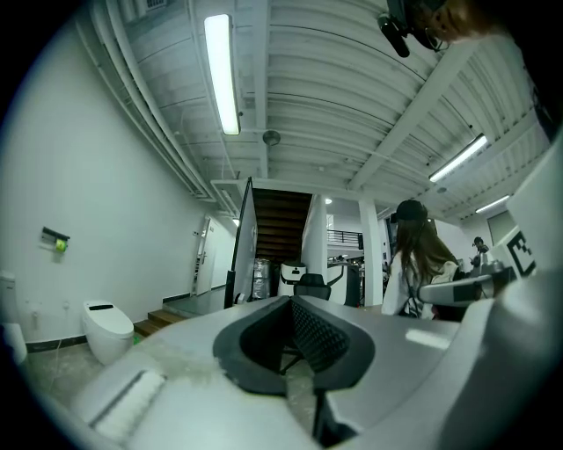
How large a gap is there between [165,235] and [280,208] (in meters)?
2.34

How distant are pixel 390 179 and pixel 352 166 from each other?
923 mm

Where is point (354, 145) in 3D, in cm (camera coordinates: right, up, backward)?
(88.9, 101.6, -139.7)

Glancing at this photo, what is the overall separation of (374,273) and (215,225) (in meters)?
4.10

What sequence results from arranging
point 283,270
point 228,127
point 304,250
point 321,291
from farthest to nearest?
point 304,250 > point 283,270 > point 321,291 > point 228,127

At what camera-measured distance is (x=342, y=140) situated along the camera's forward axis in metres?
1.57

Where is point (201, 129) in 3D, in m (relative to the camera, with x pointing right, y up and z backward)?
(-1.151, 1.365, -1.449)

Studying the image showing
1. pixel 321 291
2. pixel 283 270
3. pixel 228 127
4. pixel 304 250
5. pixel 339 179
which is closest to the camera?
pixel 228 127

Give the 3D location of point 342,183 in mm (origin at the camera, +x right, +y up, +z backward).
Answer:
(1121, 826, -2351)

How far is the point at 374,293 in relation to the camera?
1761 mm

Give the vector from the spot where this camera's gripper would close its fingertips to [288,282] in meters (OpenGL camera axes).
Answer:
(0.095, -1.065, -2.410)

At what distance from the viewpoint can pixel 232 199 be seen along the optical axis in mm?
3008

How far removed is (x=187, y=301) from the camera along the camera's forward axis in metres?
2.13

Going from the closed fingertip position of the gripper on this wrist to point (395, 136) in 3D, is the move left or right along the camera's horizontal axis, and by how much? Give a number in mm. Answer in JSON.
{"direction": "right", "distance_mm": 1367}

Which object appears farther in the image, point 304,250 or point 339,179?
point 304,250

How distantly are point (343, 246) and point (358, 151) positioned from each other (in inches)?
136.76

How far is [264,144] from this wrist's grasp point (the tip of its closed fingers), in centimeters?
184.8

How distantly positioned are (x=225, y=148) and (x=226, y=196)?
4.084ft

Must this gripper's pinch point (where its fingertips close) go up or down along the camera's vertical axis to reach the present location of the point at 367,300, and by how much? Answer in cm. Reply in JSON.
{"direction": "down", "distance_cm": 120.3}

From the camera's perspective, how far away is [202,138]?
5.231 feet

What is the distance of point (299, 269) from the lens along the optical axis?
2.64 metres

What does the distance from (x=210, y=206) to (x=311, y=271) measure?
3124mm

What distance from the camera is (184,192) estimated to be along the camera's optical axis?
7.382 ft

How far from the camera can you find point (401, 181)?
2072mm

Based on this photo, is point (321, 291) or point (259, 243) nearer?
point (321, 291)

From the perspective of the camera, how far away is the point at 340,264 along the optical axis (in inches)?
92.47
